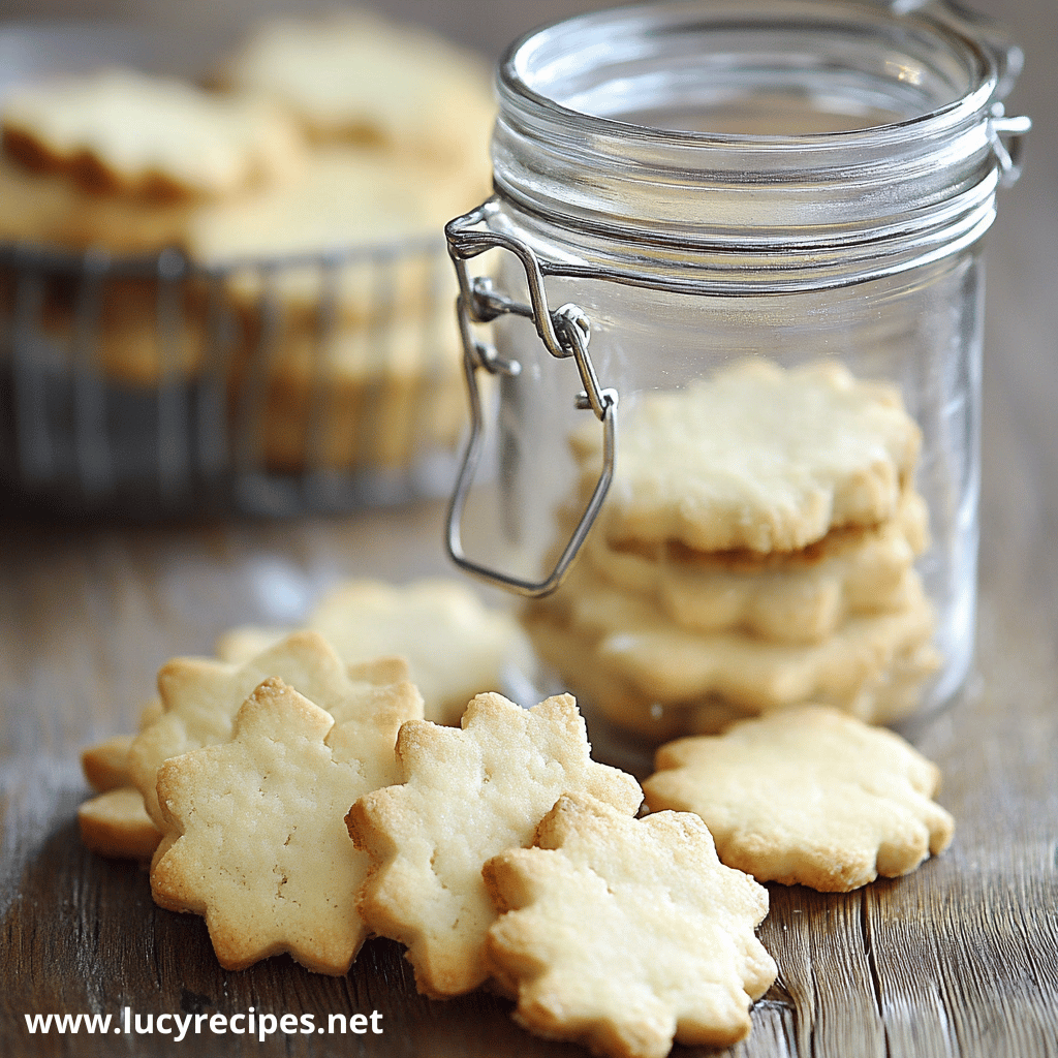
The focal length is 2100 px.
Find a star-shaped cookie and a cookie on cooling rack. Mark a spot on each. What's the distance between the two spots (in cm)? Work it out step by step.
Star-shaped cookie: at (756, 457), depth ≈ 35.2 cm
Cookie on cooling rack: at (370, 85), depth ≈ 53.4 cm
Gap in the image plane ≈ 12.8 cm
Depth gap = 53.4 - 35.2 = 18.2 cm
Straight-line distance = sqrt(gap in the image plane^2 + depth gap^2) = sqrt(12.8^2 + 18.2^2) = 22.3 cm
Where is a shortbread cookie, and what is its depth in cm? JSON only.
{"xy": [712, 706], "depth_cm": 36.3}
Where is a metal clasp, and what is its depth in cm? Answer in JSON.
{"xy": [486, 358], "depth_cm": 36.5}
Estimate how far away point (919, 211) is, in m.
0.335
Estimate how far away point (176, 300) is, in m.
0.450
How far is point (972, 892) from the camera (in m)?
0.340
